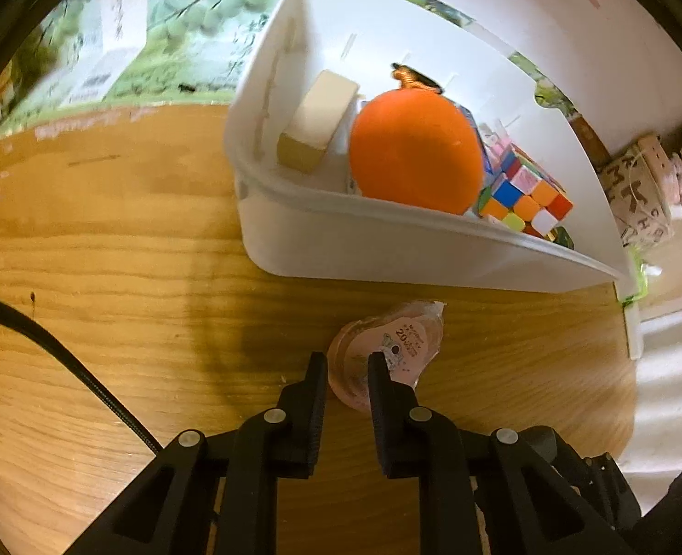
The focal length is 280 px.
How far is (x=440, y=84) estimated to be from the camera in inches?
9.36

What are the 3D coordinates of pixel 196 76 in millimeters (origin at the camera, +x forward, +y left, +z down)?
(159, 114, -159)

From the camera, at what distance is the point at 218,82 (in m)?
0.16

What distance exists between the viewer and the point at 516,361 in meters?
0.18

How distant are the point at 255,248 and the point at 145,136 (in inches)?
4.92

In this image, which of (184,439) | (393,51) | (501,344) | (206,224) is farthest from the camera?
(393,51)

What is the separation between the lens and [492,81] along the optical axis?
0.22 metres

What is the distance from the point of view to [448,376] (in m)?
0.16

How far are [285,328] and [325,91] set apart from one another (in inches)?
5.02

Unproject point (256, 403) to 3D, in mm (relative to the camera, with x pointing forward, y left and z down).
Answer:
(118, 39, 58)

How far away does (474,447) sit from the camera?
61 millimetres

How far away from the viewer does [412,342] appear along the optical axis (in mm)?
136

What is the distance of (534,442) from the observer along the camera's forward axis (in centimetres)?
12.3

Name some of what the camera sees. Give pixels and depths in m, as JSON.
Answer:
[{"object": "small pink plastic-wrapped packet", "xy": [405, 345], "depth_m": 0.134}, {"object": "pale wooden block", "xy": [318, 119], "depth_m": 0.131}, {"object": "orange ball", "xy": [414, 152], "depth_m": 0.110}, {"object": "multicoloured puzzle cube", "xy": [526, 195], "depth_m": 0.158}]

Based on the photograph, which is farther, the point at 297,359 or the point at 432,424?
the point at 297,359

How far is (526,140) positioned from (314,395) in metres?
0.36

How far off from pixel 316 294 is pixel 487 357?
126 mm

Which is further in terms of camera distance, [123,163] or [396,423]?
[123,163]
